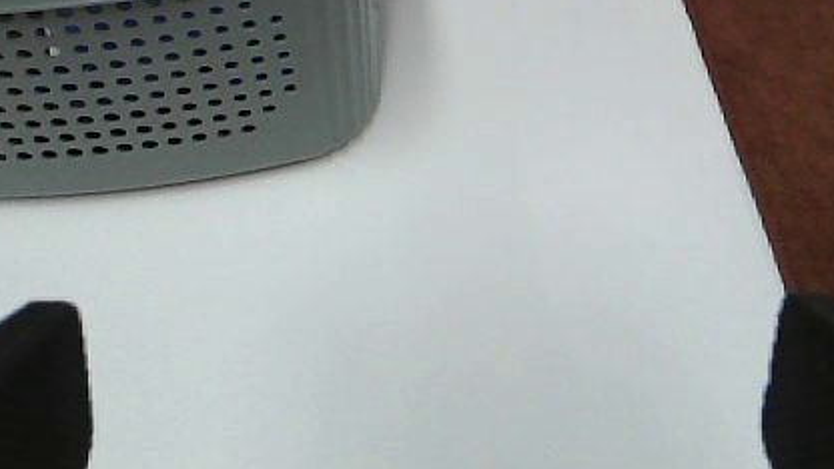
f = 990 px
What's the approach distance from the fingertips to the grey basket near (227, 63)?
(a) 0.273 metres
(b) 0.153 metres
a
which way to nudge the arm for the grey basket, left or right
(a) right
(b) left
b
